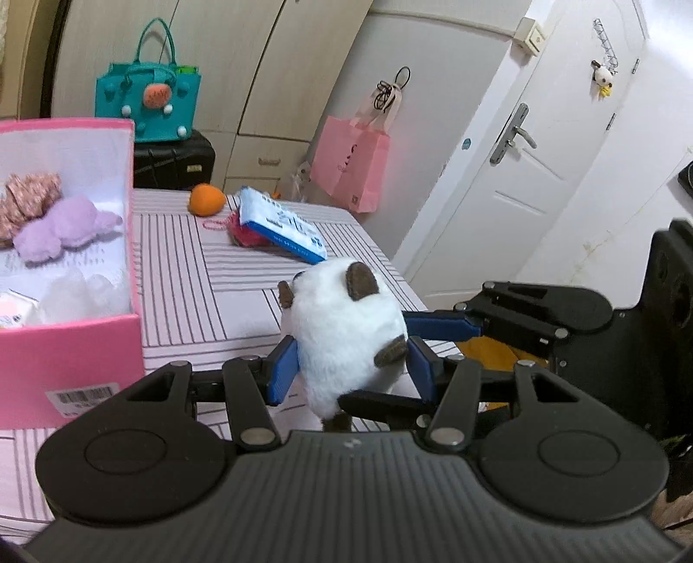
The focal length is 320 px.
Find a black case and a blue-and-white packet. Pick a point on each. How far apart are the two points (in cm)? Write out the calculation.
Black case: at (173, 163), depth ≈ 78.1 cm
Blue-and-white packet: at (282, 230), depth ≈ 35.5 cm
Difference across the image ≈ 48.9 cm
Depth difference = 78.1 - 35.5 = 42.6 cm
Distance = √(difference across the image² + depth difference²) = √(48.9² + 42.6²) = 64.9 cm
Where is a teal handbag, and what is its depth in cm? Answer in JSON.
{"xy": [149, 104], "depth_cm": 62.8}
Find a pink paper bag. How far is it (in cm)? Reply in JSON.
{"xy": [351, 167], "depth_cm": 101.5}
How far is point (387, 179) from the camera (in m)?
0.992
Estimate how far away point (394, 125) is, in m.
0.956
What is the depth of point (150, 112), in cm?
66.6
